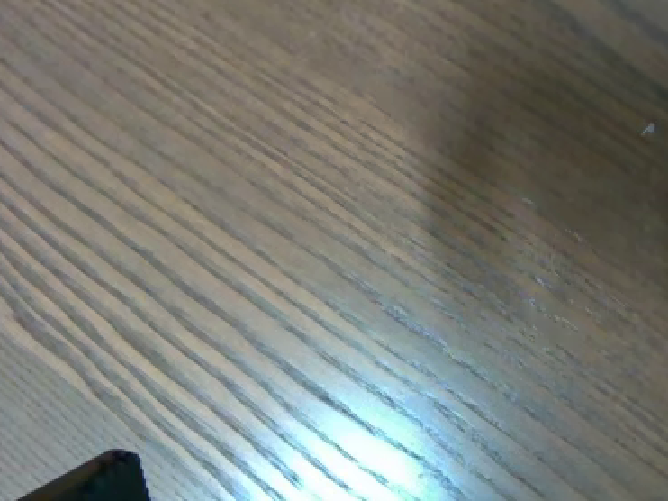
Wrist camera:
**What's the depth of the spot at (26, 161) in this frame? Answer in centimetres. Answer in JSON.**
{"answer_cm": 23.2}

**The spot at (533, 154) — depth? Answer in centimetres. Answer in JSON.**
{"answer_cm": 17.8}

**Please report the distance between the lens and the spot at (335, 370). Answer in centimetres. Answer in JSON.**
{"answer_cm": 19.7}

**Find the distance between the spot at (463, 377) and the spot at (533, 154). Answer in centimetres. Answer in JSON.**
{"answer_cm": 7.4}

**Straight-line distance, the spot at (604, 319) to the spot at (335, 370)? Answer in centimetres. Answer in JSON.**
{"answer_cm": 8.8}

